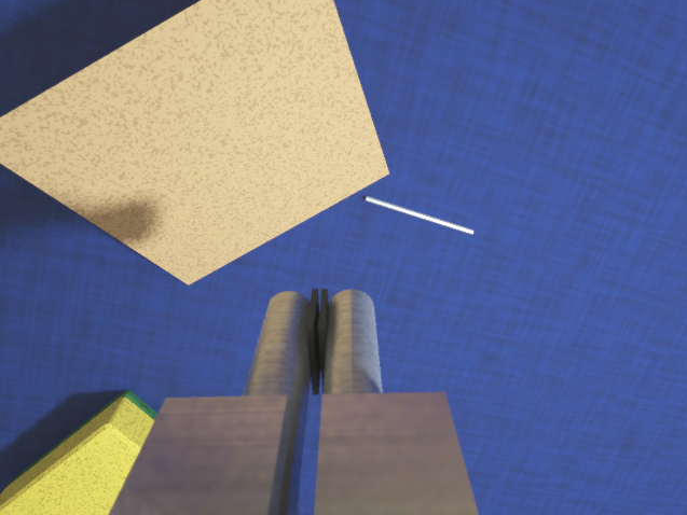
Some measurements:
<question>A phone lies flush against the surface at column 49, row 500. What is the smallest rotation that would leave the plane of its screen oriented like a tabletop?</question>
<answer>0°.</answer>
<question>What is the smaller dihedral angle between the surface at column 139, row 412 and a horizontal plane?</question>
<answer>88°.</answer>
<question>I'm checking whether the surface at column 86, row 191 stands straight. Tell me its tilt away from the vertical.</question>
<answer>49°.</answer>
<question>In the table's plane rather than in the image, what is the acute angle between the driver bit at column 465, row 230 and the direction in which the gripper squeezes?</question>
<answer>20°.</answer>
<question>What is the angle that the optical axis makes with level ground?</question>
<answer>71°.</answer>
